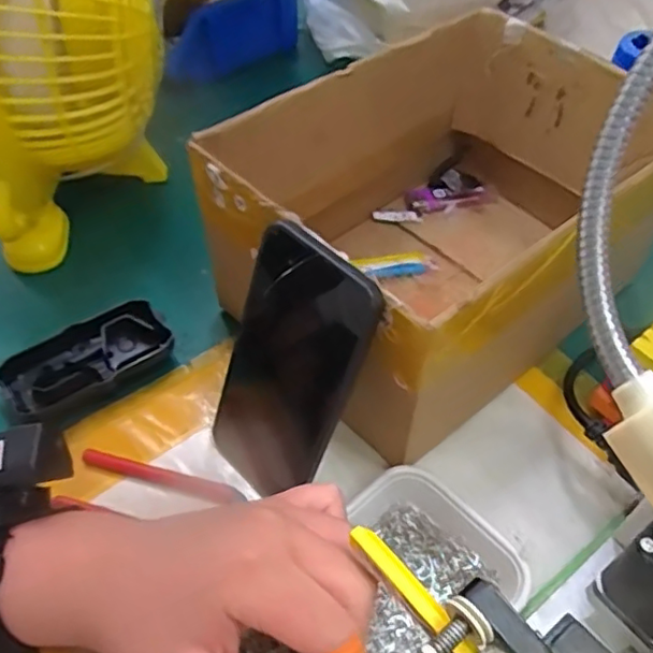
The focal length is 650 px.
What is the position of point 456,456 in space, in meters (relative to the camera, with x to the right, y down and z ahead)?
(0.084, 0.084, 0.409)

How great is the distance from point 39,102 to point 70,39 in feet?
0.148

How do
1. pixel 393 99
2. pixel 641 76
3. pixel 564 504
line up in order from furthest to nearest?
pixel 393 99
pixel 564 504
pixel 641 76

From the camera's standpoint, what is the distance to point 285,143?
1.404ft

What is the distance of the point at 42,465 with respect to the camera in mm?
318

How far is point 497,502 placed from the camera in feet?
1.277

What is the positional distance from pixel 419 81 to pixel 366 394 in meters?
0.239

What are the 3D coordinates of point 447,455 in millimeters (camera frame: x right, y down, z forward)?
(78, 83, 410)

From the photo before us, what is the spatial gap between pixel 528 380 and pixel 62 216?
1.295ft

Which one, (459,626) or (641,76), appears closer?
(641,76)

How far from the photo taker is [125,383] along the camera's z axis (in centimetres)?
44.2

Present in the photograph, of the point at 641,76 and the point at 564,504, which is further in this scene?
the point at 564,504

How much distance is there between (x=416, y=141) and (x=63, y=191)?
1.005ft

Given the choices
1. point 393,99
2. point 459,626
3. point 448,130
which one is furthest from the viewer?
point 448,130

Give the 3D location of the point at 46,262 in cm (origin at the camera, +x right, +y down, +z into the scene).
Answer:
(-22.2, -5.0, 52.6)

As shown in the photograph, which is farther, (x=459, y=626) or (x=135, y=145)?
(x=135, y=145)

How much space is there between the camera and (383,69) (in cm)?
44.5

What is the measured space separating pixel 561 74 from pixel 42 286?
419 mm

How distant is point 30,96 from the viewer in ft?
1.404

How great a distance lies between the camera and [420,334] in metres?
0.304

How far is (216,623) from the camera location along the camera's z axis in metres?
0.252

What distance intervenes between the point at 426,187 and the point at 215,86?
0.291 meters

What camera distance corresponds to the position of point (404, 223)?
55.3 centimetres
